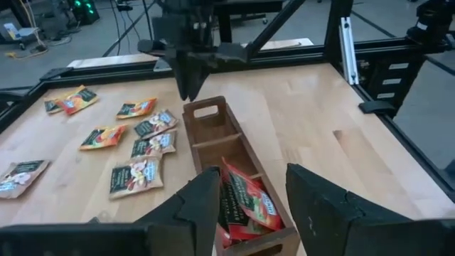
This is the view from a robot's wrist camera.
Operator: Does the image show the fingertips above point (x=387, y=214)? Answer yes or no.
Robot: Yes.
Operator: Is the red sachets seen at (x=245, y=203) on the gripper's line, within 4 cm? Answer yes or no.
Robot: No.
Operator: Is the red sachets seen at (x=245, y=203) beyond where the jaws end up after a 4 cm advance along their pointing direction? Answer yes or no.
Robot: Yes.
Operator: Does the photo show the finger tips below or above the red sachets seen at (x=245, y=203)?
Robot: Above.
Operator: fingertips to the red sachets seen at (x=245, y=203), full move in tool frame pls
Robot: Right by 0.4 cm, down by 7.7 cm, forward by 7.6 cm.
